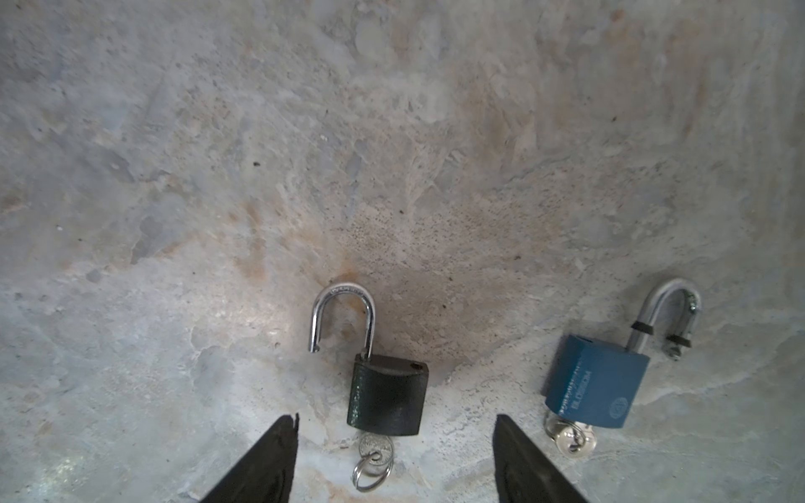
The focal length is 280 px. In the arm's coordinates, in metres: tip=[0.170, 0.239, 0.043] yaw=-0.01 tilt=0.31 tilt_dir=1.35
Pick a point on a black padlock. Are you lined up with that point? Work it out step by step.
Black padlock: pixel (388, 396)
Spot straight below the gripper: (381, 393)
Gap right in the picture ≈ 0.003 m
Gap up in the picture ≈ -0.002 m
Picture right, in the arm's axes = (cos(yaw), sin(yaw)) = (cos(-0.01), sin(-0.01)) = (1.000, -0.010)
Picture up, in the arm's axes = (-sin(yaw), cos(yaw)) = (0.010, 1.000)
Move = gap right × picture right + gap up × picture up = 0.003 × (1.000, -0.010) + (-0.002) × (0.010, 1.000) = (0.003, -0.002) m
New position = tip + move = (0.170, 0.239) + (0.003, -0.002) = (0.173, 0.237) m
Distance to move = √(0.003² + (-0.002)²) = 0.004 m
Lined up (within 0.02 m)? 0.004 < 0.02, so yes
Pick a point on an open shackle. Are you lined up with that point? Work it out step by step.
Open shackle: pixel (344, 313)
Spot straight below the gripper: (381, 393)
Gap right in the picture ≈ -0.015 m
Gap up in the picture ≈ 0.028 m
Picture right, in the arm's axes = (cos(yaw), sin(yaw)) = (cos(-0.01), sin(-0.01)) = (1.000, -0.010)
Picture up, in the arm's axes = (-sin(yaw), cos(yaw)) = (0.010, 1.000)
Move = gap right × picture right + gap up × picture up = -0.015 × (1.000, -0.010) + 0.028 × (0.010, 1.000) = (-0.015, 0.028) m
New position = tip + move = (0.170, 0.239) + (-0.015, 0.028) = (0.155, 0.267) m
Distance to move = √((-0.015)² + 0.028²) = 0.032 m
Lined up (within 0.02 m)? 0.032 ≥ 0.02, so no
